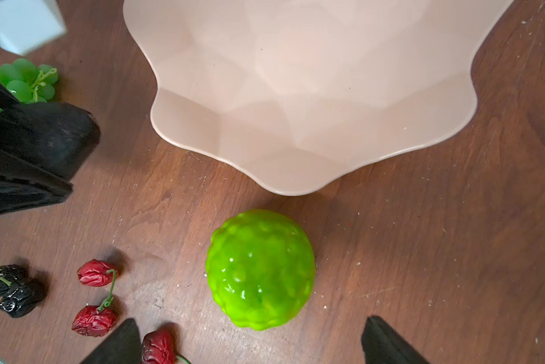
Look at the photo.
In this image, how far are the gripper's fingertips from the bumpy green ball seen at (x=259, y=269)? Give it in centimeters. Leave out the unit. 5.7
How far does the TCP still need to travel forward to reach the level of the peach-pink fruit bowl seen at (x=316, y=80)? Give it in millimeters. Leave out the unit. 173
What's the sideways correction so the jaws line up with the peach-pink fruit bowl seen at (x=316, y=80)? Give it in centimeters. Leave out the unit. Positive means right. 5.9
